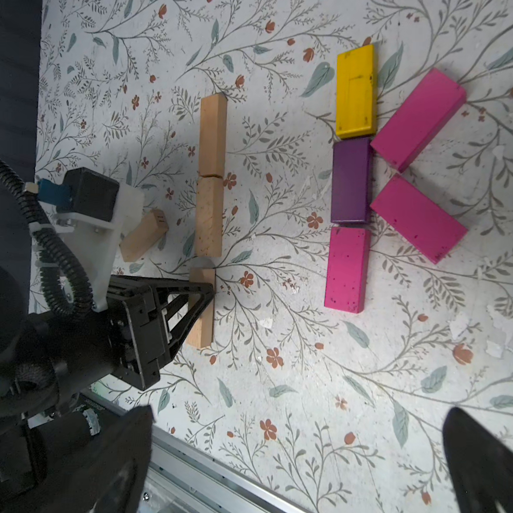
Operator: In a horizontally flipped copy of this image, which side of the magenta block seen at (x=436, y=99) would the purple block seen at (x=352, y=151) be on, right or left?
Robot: right
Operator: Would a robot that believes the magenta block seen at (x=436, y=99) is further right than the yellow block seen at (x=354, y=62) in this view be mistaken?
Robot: no
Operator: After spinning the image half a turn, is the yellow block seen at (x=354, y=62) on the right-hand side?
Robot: no
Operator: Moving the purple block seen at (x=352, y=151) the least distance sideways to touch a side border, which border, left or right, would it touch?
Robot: right
